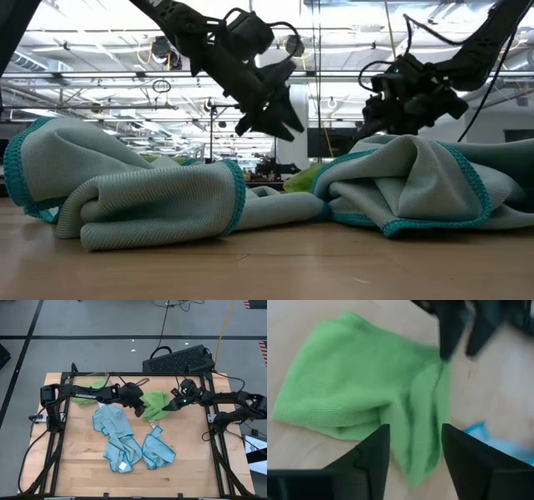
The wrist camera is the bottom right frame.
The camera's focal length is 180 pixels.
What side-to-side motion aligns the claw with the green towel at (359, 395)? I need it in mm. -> 52 left
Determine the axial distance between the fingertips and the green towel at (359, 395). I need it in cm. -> 8.0
